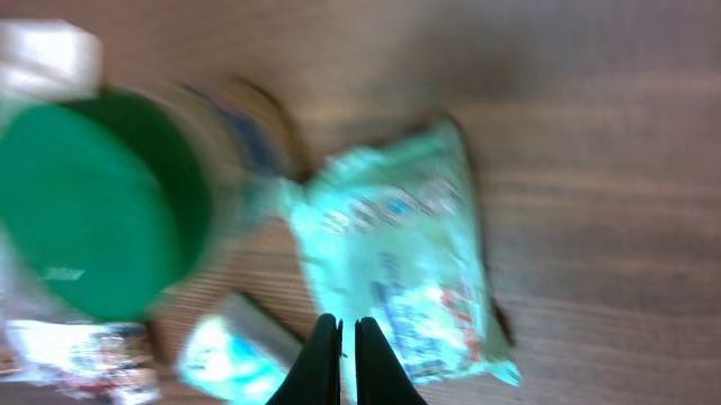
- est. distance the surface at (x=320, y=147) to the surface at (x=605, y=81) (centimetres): 10.9
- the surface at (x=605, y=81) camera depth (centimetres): 12.4
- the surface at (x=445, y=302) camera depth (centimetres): 13.8
